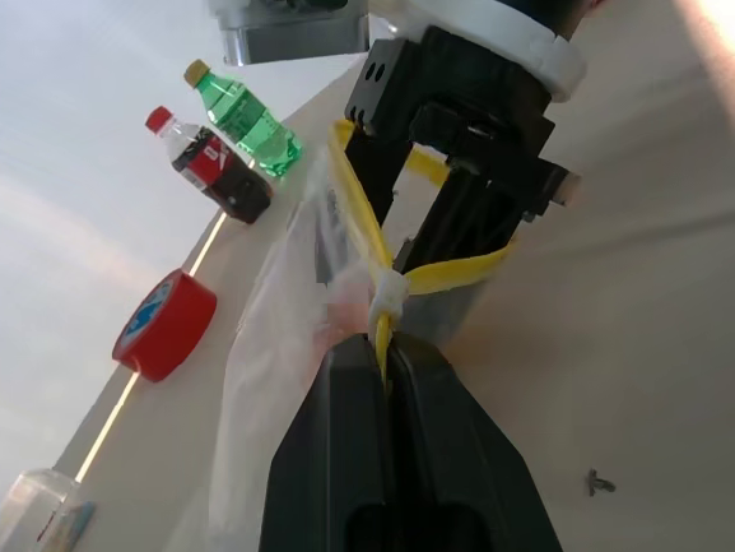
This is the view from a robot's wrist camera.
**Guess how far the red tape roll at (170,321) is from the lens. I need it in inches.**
18.8

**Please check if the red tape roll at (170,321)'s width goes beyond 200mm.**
no

